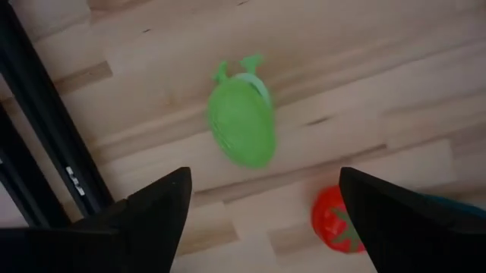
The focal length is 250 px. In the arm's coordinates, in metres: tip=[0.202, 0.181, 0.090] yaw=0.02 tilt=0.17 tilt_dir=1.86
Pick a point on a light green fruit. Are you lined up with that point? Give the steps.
Light green fruit: at (241, 125)
Going straight down, the gripper lands at: (263, 148)
Gap right in the image ≈ -0.016 m
Gap up in the image ≈ 0.016 m
Image right, in the arm's axes = (cos(yaw), sin(yaw)) = (cos(0.02), sin(0.02)) = (1.000, 0.020)
Image up, in the arm's axes = (-sin(yaw), cos(yaw)) = (-0.020, 1.000)
Move = gap right * image right + gap up * image up = -0.016 * (1.000, 0.020) + 0.016 * (-0.020, 1.000) = (-0.016, 0.016) m
Goal = tip + move = (0.202, 0.181) + (-0.016, 0.016) = (0.186, 0.197) m
Distance to move = sqrt((-0.016)^2 + 0.016^2) = 0.023 m
Lined up (within 0.02 m)? 0.023 >= 0.02, so no
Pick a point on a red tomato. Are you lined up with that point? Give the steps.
Red tomato: at (338, 221)
Going straight down, the gripper lands at: (263, 148)
Gap right in the image ≈ 0.057 m
Gap up in the image ≈ -0.056 m
Image right, in the arm's axes = (cos(yaw), sin(yaw)) = (cos(0.02), sin(0.02)) = (1.000, 0.020)
Image up, in the arm's axes = (-sin(yaw), cos(yaw)) = (-0.020, 1.000)
Move = gap right * image right + gap up * image up = 0.057 * (1.000, 0.020) + (-0.056) * (-0.020, 1.000) = (0.058, -0.055) m
Goal = tip + move = (0.202, 0.181) + (0.058, -0.055) = (0.260, 0.126) m
Distance to move = sqrt(0.058^2 + (-0.055)^2) = 0.080 m
Lined up (within 0.02 m)? 0.080 >= 0.02, so no
